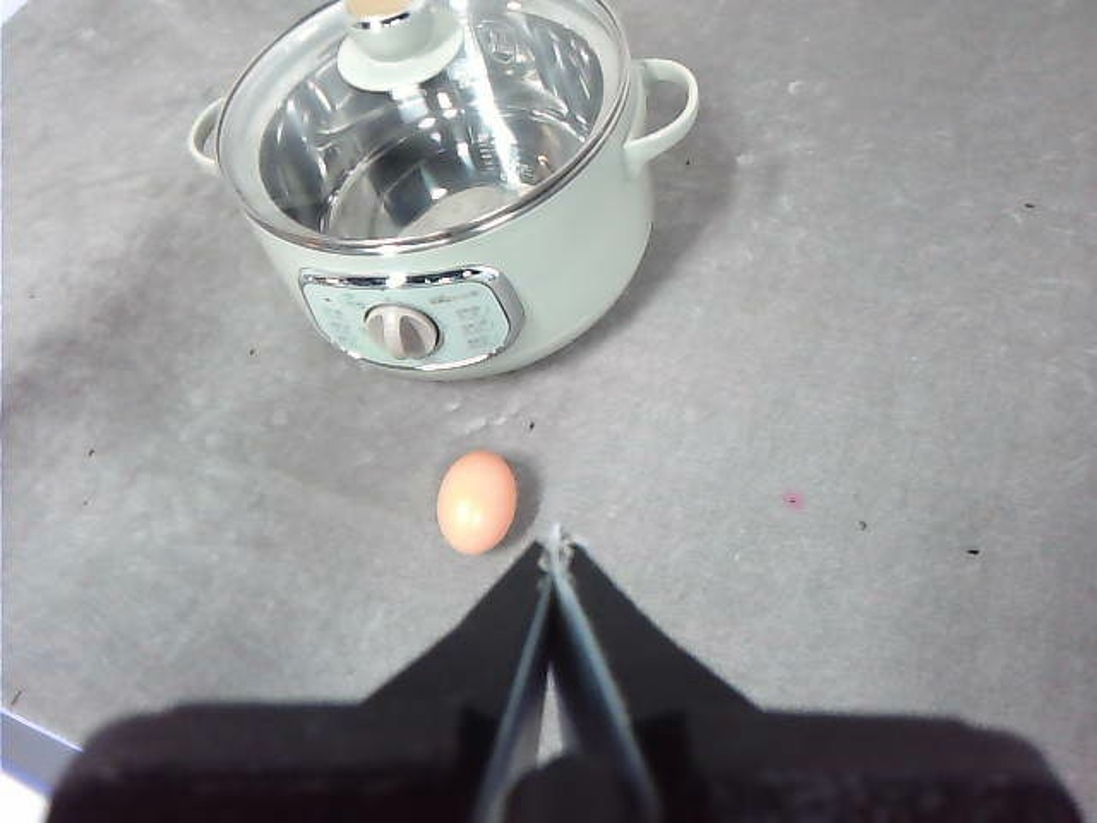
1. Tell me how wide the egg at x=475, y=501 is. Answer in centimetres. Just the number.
4.4
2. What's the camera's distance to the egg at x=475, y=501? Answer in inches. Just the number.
16.2
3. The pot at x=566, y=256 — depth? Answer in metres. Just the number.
0.417
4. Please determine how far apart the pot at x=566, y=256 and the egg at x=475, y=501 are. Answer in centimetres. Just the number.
14.1
